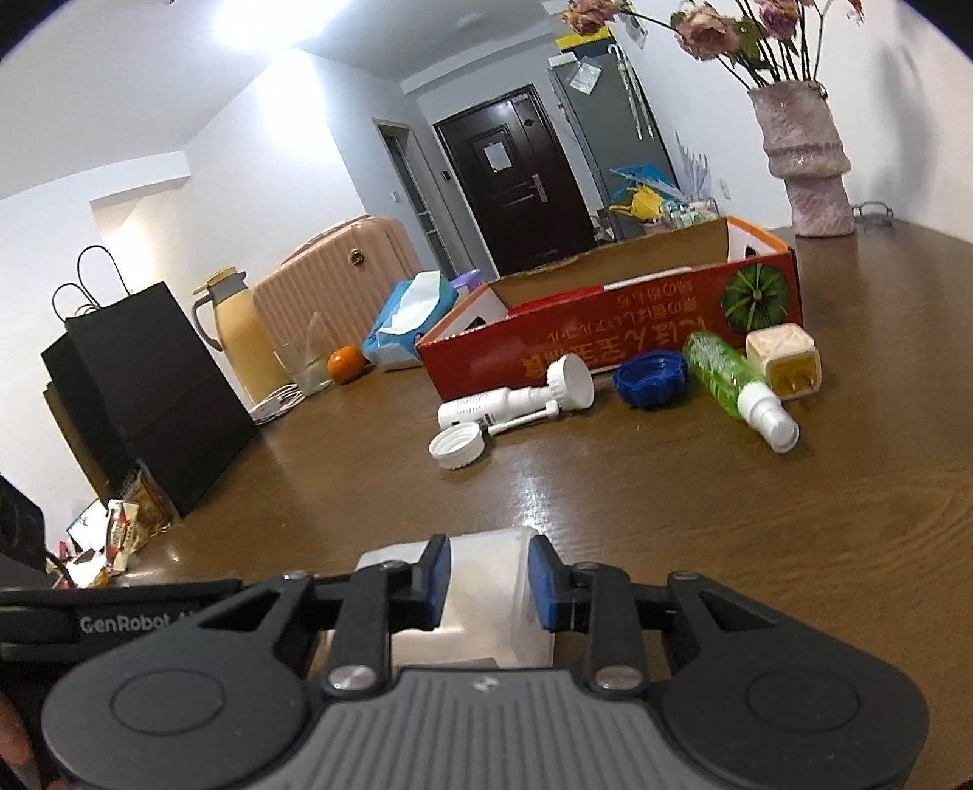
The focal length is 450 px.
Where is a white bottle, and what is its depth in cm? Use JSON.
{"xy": [569, 388], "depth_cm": 31.3}
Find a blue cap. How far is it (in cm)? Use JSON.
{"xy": [650, 380], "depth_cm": 28.7}
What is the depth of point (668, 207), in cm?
204.5
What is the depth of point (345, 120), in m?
2.558
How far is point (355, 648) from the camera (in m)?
0.064
